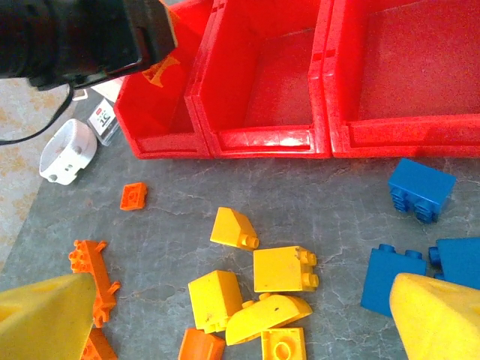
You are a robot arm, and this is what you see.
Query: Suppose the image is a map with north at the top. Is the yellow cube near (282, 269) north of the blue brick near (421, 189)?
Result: No.
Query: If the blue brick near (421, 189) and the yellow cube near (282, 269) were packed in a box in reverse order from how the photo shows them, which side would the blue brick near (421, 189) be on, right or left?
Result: Left.
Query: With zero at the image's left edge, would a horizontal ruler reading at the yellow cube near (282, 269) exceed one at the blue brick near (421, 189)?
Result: No.
